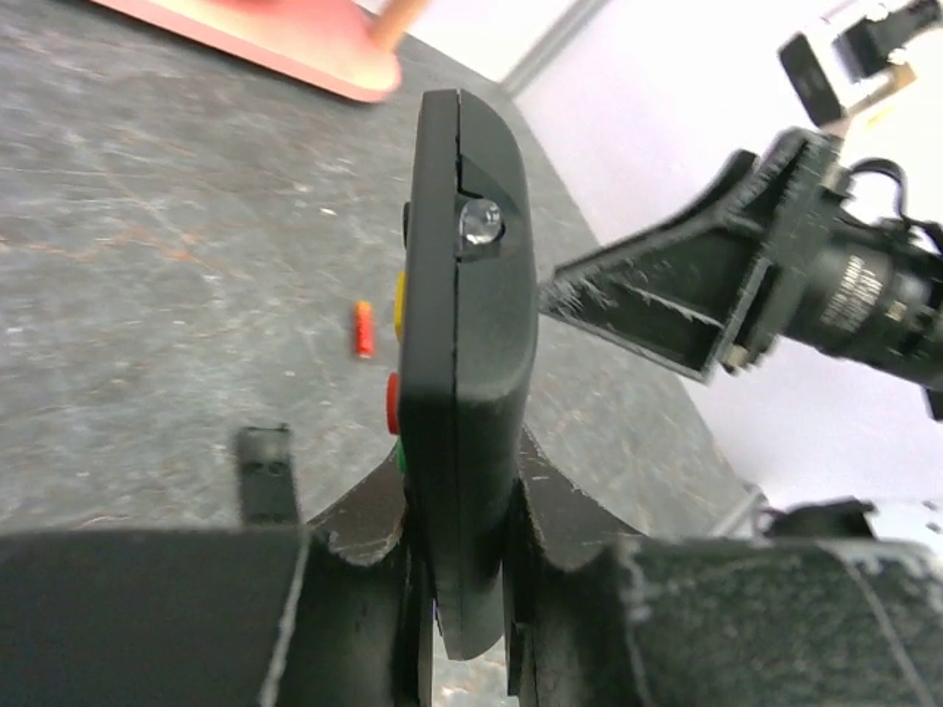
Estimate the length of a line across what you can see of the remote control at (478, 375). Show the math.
Real size ~ 1.3 cm
Endpoints: (398, 371), (529, 378)
Size in the image = sqrt((529 - 398)**2 + (378 - 371)**2) = 131 px
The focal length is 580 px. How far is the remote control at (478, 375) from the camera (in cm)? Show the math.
Depth = focal length * real size / size in the image = 580 * 1.3 / 131 = 5.8 cm
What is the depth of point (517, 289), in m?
0.06
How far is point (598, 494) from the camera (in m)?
0.48
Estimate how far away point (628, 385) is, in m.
0.65
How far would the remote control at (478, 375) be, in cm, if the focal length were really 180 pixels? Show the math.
Depth = focal length * real size / size in the image = 180 * 1.3 / 131 = 1.8 cm
